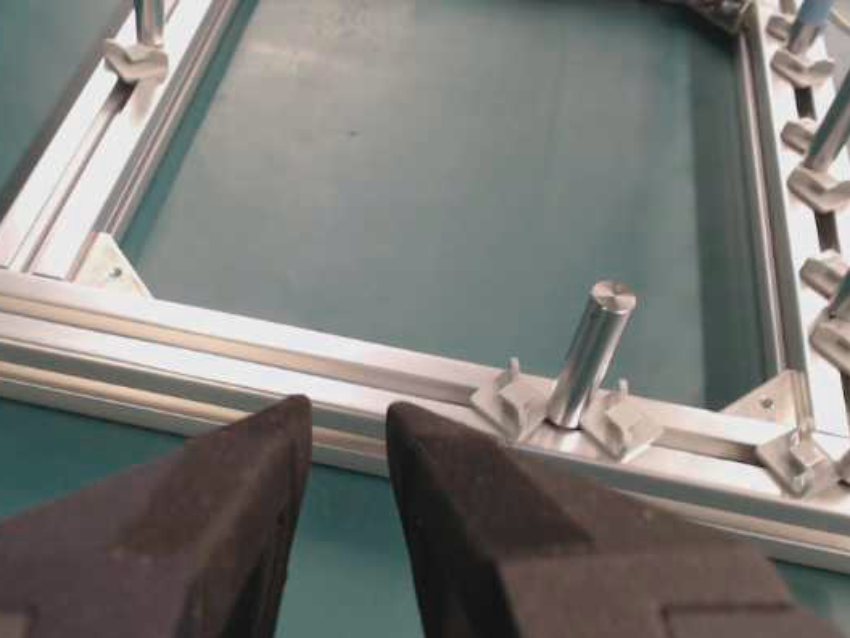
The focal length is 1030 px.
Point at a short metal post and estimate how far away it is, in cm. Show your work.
Position in the image: (612, 298)
Edges: (570, 346), (608, 363)
Span in the image = √((608 − 570)² + (363 − 346)²) = 42 px
Physical span ≈ 1.1 cm
Depth = focal length × physical span ÷ span in the image = 1030 × 1.1 ÷ 42 = 27.0 cm
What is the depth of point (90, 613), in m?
0.076
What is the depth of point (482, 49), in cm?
49.3
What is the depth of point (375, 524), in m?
0.315
